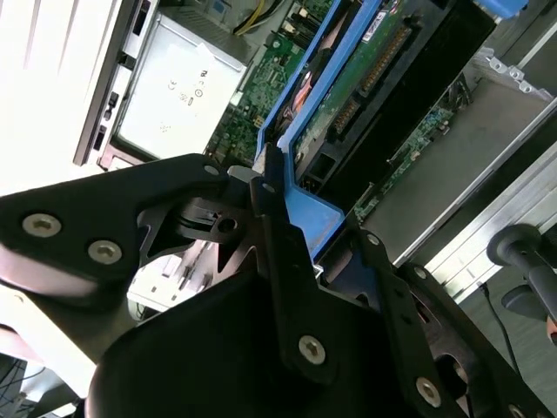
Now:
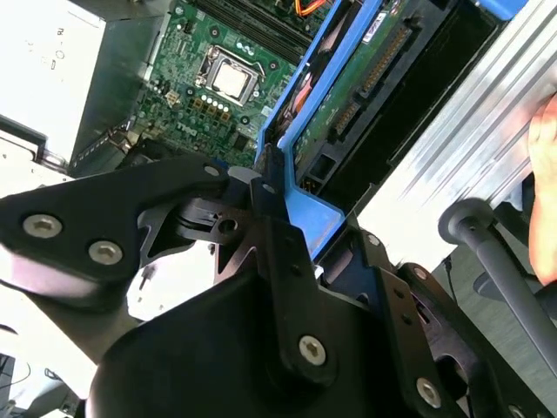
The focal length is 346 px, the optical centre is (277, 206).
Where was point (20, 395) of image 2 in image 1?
[31, 388]
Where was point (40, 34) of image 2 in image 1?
[185, 75]
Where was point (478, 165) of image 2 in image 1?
[532, 193]
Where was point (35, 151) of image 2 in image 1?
hidden
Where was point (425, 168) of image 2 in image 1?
hidden
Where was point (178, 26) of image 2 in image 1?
[274, 58]
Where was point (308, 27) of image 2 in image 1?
hidden
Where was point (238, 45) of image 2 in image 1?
hidden
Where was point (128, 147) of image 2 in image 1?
hidden
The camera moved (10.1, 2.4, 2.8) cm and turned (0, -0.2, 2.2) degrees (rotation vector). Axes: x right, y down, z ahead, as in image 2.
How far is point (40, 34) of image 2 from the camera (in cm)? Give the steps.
In image 1: (185, 75)
Lens distortion: small
Corrected for the turn = (185, 75) rotated by (0, 0.2, -2.2) degrees = (181, 79)
Disparity in x = 181 - 40 = 141 px
Pixels from centre = 181 - 277 = -96 px
Depth = (focal length · move right - pixels from centre · move ahead) / disparity = (346 · 10.1 - (-96) · 2.8) / 141 = (3494.6 - (-268.8)) / 141 = 3763.4 / 141 = 26.7 cm
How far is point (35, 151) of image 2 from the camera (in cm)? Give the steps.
In image 1: hidden, so can't triangulate
Depth by eye ≈ 30.0 cm
